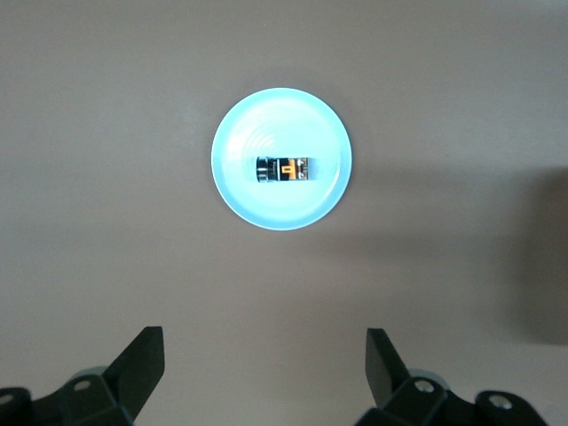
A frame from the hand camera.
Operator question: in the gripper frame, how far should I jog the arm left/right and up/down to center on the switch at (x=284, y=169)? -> 0.01 m to the right, 0.10 m up
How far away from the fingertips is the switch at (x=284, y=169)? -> 0.30 m
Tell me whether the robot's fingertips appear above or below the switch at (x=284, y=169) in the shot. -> below
